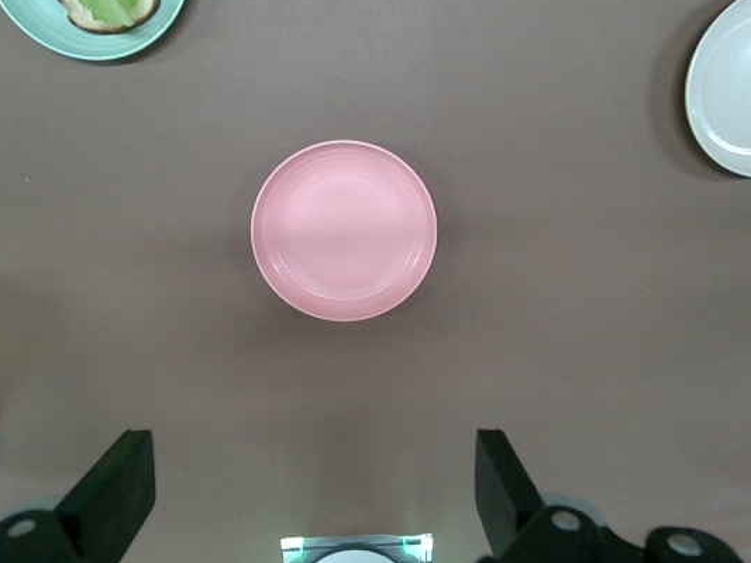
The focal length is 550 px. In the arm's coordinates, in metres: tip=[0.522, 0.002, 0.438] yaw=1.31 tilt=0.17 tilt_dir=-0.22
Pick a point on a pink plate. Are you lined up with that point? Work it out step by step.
Pink plate: at (344, 230)
Where the gripper would land: (338, 187)
Gap right in the picture ≈ 0.005 m
Gap up in the picture ≈ -0.047 m
Picture right, in the arm's axes = (cos(yaw), sin(yaw)) = (cos(1.31), sin(1.31)) = (0.258, 0.966)
Picture up, in the arm's axes = (-sin(yaw), cos(yaw)) = (-0.966, 0.258)
Move = gap right × picture right + gap up × picture up = 0.005 × (0.258, 0.966) + (-0.047) × (-0.966, 0.258) = (0.047, -0.007) m
Goal = tip + move = (0.522, 0.002) + (0.047, -0.007) = (0.569, -0.005) m
Length of the move = √(0.047² + (-0.007)²) = 0.048 m
Lined up (within 0.02 m)? 0.048 ≥ 0.02, so no
